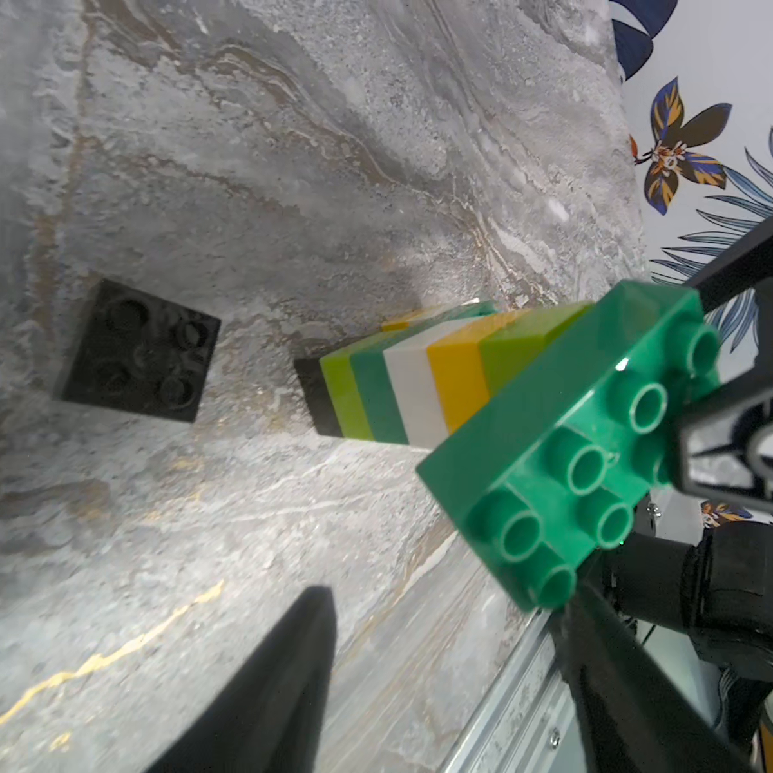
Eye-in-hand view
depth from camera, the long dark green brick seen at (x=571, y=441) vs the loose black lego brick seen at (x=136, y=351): closer
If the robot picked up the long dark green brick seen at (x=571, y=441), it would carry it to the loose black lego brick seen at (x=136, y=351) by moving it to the left in the frame.
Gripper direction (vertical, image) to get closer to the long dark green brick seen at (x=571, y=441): up.
